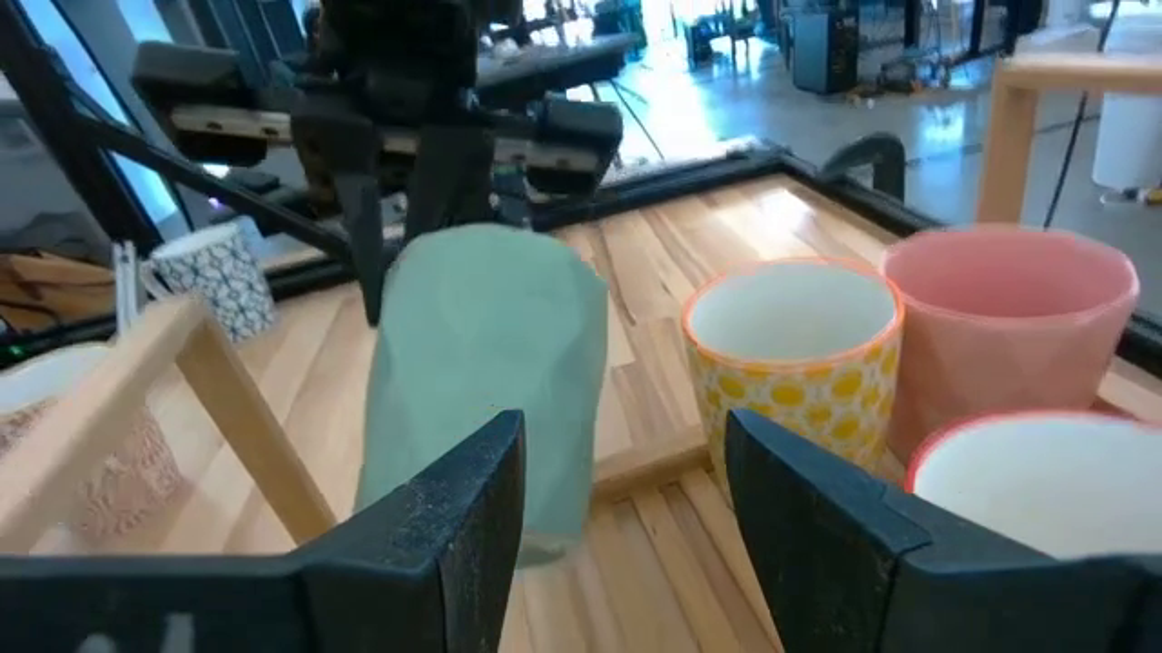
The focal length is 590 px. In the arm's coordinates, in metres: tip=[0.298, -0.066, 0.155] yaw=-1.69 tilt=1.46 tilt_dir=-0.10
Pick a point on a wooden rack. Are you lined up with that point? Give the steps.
Wooden rack: pixel (218, 390)
Going straight down, the gripper lands: below the image
Offset right in the image ≈ -0.167 m
Offset up in the image ≈ 0.115 m
Image right, in the arm's axes = (cos(yaw), sin(yaw)) = (cos(-1.69), sin(-1.69)) = (-0.119, -0.993)
Image up, in the arm's axes = (-sin(yaw), cos(yaw)) = (0.993, -0.119)
Move = offset right · image right + offset up · image up = -0.167 · (-0.119, -0.993) + 0.115 · (0.993, -0.119) = (0.134, 0.152) m
New position = tip + move = (0.298, -0.066) + (0.134, 0.152) = (0.432, 0.086) m
Distance to move = √(0.134² + 0.152²) = 0.203 m
Lined up (within 0.02 m)? 0.203 ≥ 0.02, so no
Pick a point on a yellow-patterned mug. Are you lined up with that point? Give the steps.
Yellow-patterned mug: pixel (792, 372)
Going straight down, the gripper lands: below the image
Offset right in the image ≈ 0.057 m
Offset up in the image ≈ 0.089 m
Image right, in the arm's axes = (cos(yaw), sin(yaw)) = (cos(-1.69), sin(-1.69)) = (-0.119, -0.993)
Image up, in the arm's axes = (-sin(yaw), cos(yaw)) = (0.993, -0.119)
Move = offset right · image right + offset up · image up = 0.057 · (-0.119, -0.993) + 0.089 · (0.993, -0.119) = (0.082, -0.067) m
New position = tip + move = (0.298, -0.066) + (0.082, -0.067) = (0.380, -0.133) m
Distance to move = √(0.082² + (-0.067)²) = 0.106 m
Lined up (within 0.02 m)? 0.106 ≥ 0.02, so no
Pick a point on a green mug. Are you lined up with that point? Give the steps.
Green mug: pixel (485, 380)
Going straight down, the gripper lands: below the image
Offset right in the image ≈ -0.042 m
Offset up in the image ≈ 0.065 m
Image right, in the arm's axes = (cos(yaw), sin(yaw)) = (cos(-1.69), sin(-1.69)) = (-0.119, -0.993)
Image up, in the arm's axes = (-sin(yaw), cos(yaw)) = (0.993, -0.119)
Move = offset right · image right + offset up · image up = -0.042 · (-0.119, -0.993) + 0.065 · (0.993, -0.119) = (0.070, 0.034) m
New position = tip + move = (0.298, -0.066) + (0.070, 0.034) = (0.368, -0.032) m
Distance to move = √(0.070² + 0.034²) = 0.078 m
Lined up (within 0.02 m)? 0.078 ≥ 0.02, so no
